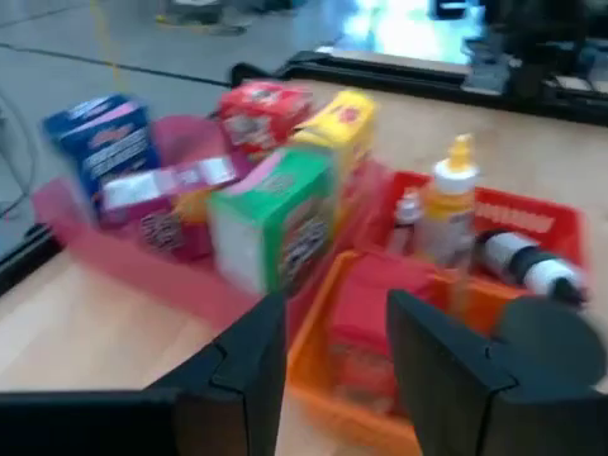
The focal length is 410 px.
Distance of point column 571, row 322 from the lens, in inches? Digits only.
6.8
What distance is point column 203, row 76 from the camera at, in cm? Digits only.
303.3
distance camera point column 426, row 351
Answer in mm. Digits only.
81
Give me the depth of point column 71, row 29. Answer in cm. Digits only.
407.1
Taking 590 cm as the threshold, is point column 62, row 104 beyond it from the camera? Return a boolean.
False
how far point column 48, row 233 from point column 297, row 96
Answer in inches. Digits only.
10.2
